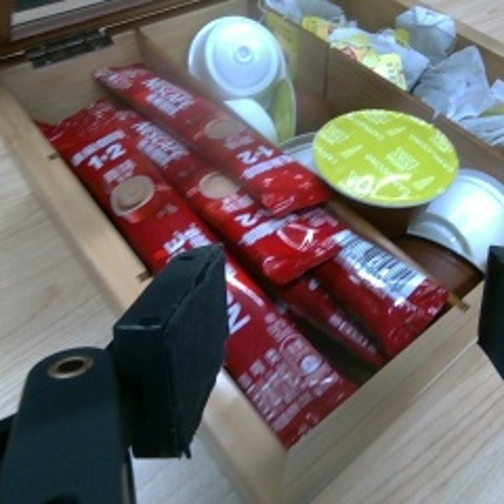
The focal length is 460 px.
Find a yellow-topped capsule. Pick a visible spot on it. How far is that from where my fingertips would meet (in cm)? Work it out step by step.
Where the fingertips would meet: pixel (349, 282), depth: about 11.4 cm
Yellow-topped capsule: pixel (385, 156), depth: about 16.2 cm
Ahead = object depth - fingertip depth = 16.2 - 11.4 = 4.8 cm
Right of the fingertips: about 1.7 cm
Down from the fingertips: about -4.2 cm
Distance = sqrt(ahead^2 + right^2 + down^2) = sqrt(4.8^2 + 1.7^2 + (-4.2)^2) = 6.6 cm
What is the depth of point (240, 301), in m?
0.136
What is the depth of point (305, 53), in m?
0.246
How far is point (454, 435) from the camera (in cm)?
18.9
